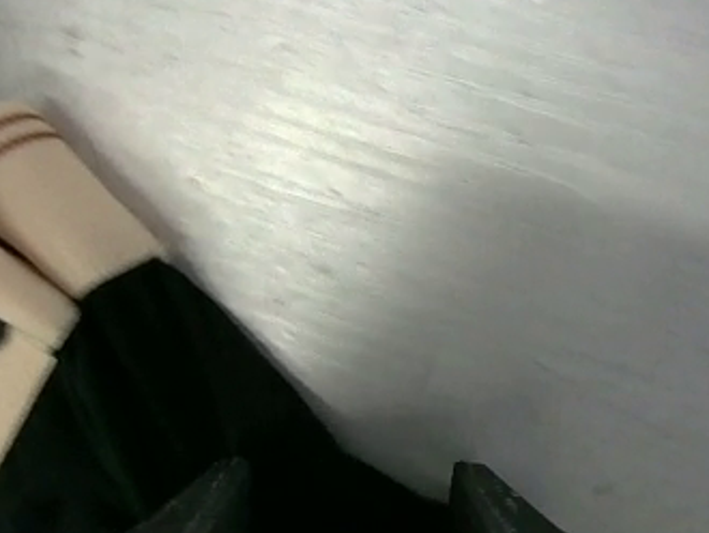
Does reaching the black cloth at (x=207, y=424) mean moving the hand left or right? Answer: Left
